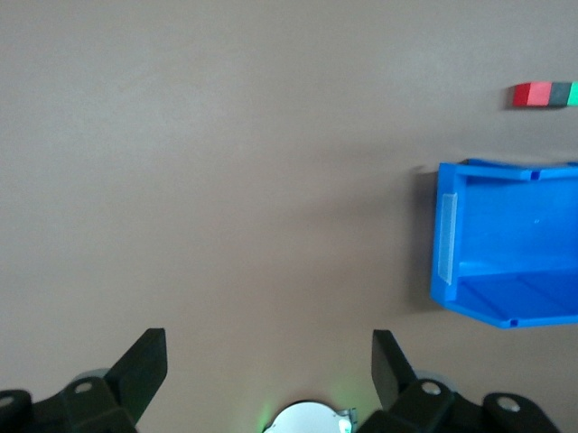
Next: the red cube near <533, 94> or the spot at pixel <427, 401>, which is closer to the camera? The spot at pixel <427, 401>
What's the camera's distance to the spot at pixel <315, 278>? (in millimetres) About 640 mm
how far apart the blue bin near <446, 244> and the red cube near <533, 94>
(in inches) About 10.6 in
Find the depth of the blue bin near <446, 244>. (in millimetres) About 579 mm
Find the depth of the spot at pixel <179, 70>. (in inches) About 21.2 in
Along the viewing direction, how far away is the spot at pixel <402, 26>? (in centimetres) About 53.9 cm
